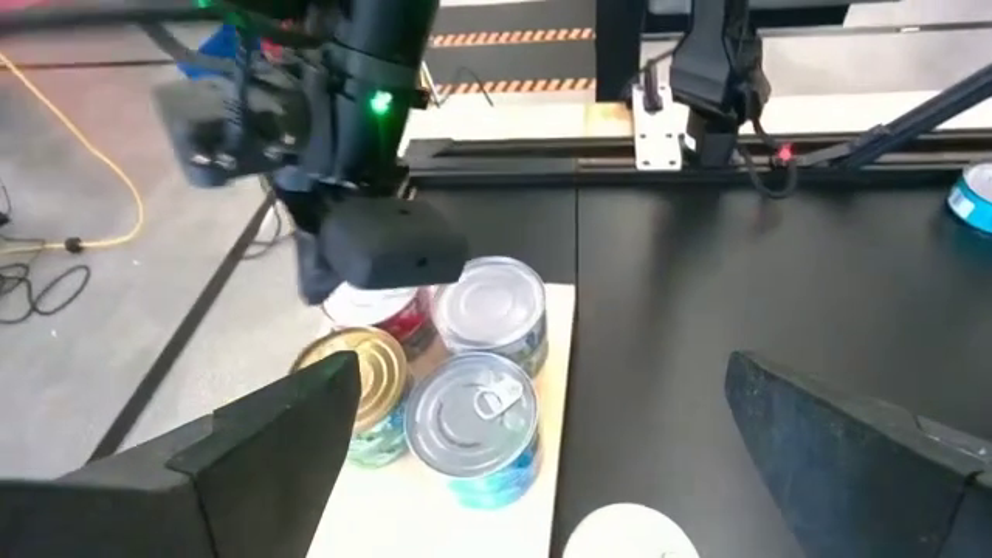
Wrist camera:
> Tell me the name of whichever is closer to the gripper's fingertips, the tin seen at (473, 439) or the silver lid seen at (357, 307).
tin
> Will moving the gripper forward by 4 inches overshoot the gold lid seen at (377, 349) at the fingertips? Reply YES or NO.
NO
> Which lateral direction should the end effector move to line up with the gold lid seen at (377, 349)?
left
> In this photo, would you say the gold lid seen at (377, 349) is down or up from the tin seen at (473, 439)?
up
